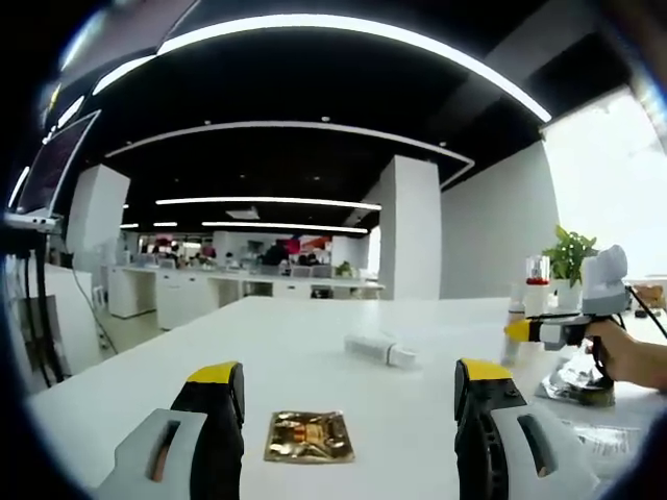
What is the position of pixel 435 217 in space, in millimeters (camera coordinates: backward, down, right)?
(-2868, -636, 1272)

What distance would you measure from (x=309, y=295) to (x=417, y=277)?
1420mm

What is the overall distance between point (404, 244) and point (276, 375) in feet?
8.931

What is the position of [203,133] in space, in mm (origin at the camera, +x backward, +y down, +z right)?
(-2258, -1821, -1983)

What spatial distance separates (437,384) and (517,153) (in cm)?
315.1

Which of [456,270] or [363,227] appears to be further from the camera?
[363,227]

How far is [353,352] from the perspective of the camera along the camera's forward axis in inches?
13.53

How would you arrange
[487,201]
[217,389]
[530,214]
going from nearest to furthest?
[217,389] < [530,214] < [487,201]

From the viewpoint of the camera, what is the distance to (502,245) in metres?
2.391

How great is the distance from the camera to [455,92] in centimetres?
155.4

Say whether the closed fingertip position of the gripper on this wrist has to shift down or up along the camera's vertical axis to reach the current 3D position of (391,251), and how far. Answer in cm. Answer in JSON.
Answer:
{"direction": "up", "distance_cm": 20.0}

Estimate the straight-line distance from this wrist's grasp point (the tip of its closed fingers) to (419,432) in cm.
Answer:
11.7

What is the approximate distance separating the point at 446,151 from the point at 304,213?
3255 mm

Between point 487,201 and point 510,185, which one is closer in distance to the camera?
point 510,185

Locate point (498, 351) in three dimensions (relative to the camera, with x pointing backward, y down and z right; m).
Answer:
(-0.298, 0.157, 0.273)

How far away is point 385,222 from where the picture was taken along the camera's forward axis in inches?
126.26

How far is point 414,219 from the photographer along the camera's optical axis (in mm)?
2828

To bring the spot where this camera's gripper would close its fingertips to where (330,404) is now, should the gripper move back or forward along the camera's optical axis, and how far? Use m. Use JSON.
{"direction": "forward", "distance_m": 0.067}

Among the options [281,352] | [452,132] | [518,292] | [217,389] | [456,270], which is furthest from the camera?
[456,270]

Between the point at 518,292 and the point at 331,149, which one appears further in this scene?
the point at 331,149

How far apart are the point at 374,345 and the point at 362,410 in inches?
5.69

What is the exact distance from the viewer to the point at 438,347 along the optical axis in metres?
0.365

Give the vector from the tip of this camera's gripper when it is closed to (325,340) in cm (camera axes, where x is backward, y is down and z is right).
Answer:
(-29.5, 10.3, -3.4)

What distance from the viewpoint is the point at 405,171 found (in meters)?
2.847

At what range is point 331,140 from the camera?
2.696 meters

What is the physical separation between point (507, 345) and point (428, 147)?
3.009m

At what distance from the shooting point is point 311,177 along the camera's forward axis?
380.7 centimetres
